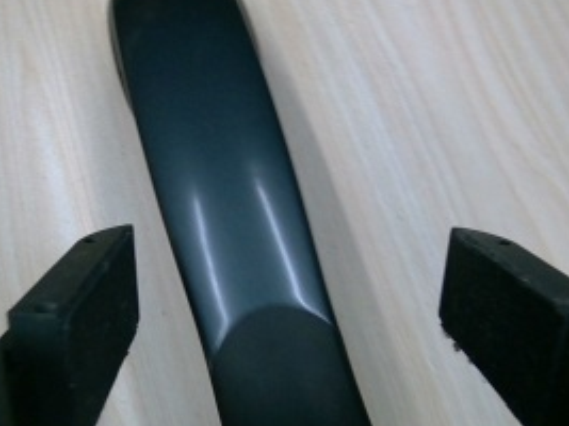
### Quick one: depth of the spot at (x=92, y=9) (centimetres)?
20.8

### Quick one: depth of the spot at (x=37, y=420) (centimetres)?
6.7

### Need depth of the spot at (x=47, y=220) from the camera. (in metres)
0.186

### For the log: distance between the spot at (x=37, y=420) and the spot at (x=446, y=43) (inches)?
8.4

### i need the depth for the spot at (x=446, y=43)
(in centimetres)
21.5

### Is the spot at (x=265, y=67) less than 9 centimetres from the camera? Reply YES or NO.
NO

